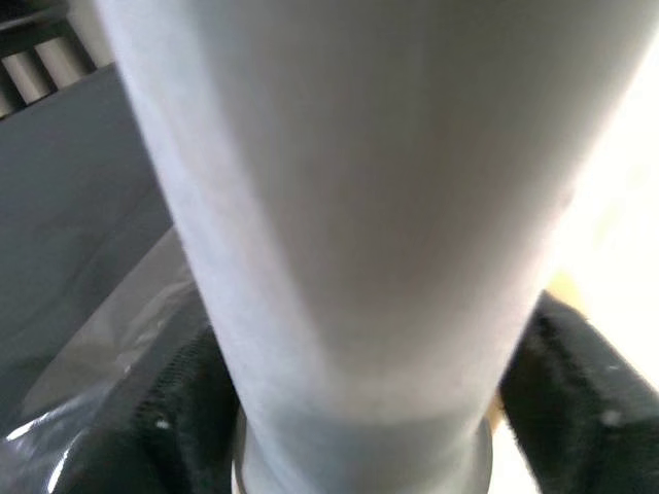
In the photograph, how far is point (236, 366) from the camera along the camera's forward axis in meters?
0.061

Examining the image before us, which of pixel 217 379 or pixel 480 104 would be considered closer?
pixel 480 104

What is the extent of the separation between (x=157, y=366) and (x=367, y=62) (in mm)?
52

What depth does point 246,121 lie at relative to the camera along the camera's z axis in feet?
0.134

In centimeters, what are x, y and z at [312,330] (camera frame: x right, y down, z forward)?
(-0.2, 1.1, 5.2)

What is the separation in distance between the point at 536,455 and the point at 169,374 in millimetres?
60

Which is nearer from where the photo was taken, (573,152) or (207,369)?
(573,152)

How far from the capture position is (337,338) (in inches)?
2.04

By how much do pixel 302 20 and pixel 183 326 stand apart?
52mm

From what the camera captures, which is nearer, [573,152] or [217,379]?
[573,152]

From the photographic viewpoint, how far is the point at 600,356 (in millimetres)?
63

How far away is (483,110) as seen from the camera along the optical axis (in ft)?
0.121

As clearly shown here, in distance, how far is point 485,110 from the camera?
0.121ft

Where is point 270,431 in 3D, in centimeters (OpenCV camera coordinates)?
(-0.9, 2.9, 6.3)

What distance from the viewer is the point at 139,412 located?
2.26 inches

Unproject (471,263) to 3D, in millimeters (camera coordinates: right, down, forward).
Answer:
(16, 2, 46)

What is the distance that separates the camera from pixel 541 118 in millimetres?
38

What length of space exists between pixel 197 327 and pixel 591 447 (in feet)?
0.202

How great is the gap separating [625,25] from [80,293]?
0.216 metres

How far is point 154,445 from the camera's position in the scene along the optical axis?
0.057m

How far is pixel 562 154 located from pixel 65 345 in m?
0.198
